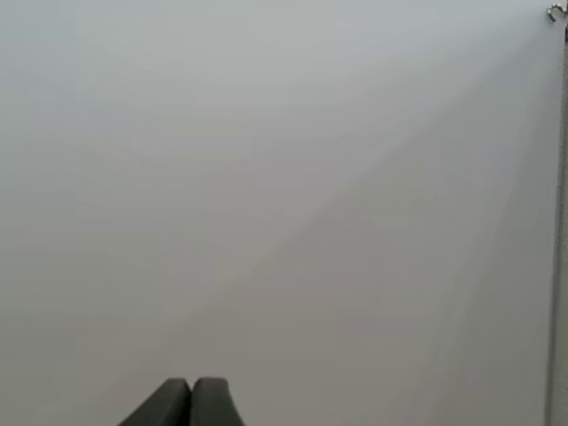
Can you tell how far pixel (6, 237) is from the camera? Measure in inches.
That's 19.1 in.
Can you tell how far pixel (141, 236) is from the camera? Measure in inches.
That's 19.8 in.
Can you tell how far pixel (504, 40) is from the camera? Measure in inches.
That's 21.2 in.
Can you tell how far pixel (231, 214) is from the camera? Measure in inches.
That's 20.2 in.
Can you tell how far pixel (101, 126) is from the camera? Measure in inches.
That's 19.3 in.
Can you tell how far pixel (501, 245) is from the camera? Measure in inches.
That's 21.9 in.
